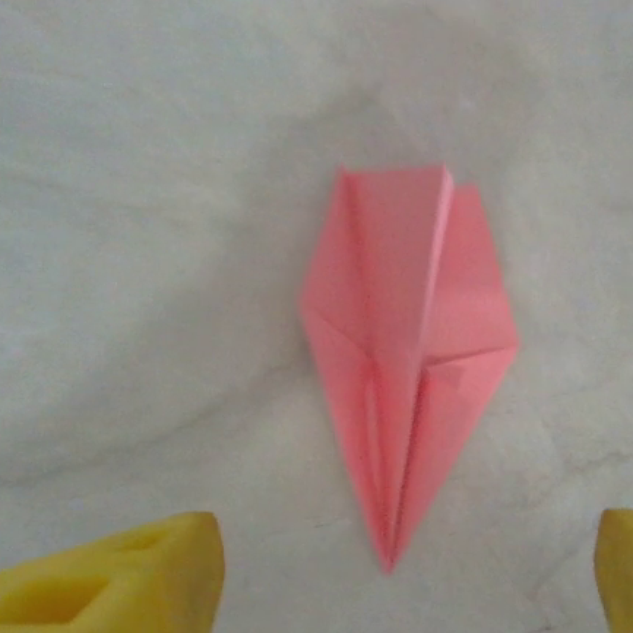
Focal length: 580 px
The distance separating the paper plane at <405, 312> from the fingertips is 18.8 cm.
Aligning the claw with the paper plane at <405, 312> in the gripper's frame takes 0.1 cm right and 4.3 cm down.
